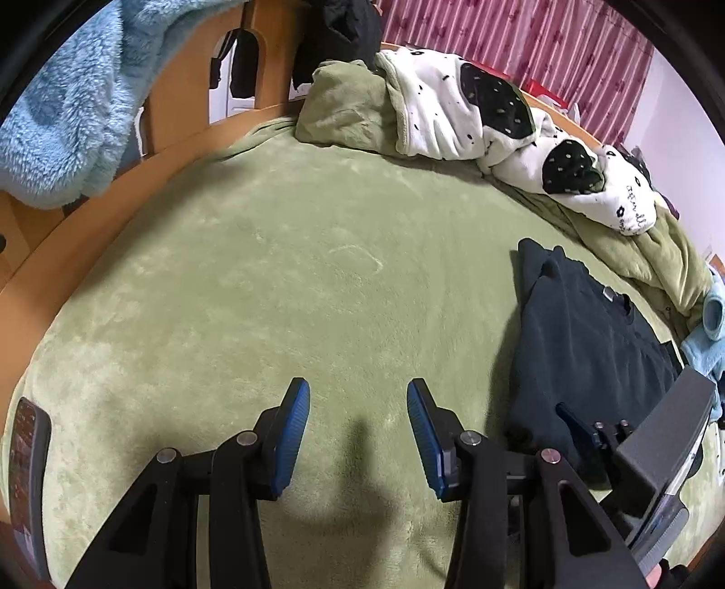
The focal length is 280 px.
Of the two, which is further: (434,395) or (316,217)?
(316,217)

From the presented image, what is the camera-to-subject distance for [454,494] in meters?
0.06

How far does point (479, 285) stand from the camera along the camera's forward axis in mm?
270

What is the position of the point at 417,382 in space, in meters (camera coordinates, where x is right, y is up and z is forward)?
(0.025, -0.028, 0.113)

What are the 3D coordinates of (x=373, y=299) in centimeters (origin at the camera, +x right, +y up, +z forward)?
(1.3, 1.3, 23.1)

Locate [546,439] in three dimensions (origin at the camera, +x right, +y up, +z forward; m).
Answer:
(0.134, -0.089, 0.151)

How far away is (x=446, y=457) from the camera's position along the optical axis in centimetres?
7.1

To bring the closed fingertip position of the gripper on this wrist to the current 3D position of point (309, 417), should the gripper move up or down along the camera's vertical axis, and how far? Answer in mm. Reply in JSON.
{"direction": "down", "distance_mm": 28}

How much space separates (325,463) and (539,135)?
2.097 feet

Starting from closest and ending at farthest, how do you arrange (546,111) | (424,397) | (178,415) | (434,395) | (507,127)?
1. (424,397)
2. (178,415)
3. (434,395)
4. (507,127)
5. (546,111)

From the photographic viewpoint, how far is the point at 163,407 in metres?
0.14

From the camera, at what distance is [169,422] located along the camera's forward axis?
0.427 feet

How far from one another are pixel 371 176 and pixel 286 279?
0.25m

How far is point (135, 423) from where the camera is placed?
0.397 ft

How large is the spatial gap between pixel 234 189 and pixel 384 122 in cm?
29.4

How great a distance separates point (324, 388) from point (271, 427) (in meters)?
0.09

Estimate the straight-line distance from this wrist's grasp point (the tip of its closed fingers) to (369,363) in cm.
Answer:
6.2

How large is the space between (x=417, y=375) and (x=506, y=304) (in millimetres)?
143

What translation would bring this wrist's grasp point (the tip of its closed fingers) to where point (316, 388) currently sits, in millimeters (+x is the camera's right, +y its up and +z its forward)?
(-27, -12, 42)

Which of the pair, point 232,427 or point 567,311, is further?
point 567,311

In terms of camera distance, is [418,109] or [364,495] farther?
[418,109]

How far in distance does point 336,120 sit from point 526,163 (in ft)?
1.21

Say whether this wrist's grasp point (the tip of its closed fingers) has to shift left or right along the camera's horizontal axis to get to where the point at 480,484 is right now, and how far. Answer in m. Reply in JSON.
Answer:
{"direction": "right", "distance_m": 0.032}

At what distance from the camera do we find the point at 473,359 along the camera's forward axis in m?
0.21

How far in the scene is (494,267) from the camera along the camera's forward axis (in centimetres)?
29.7

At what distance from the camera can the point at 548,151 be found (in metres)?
0.39

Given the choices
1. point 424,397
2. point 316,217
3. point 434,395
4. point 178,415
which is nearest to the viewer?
point 424,397
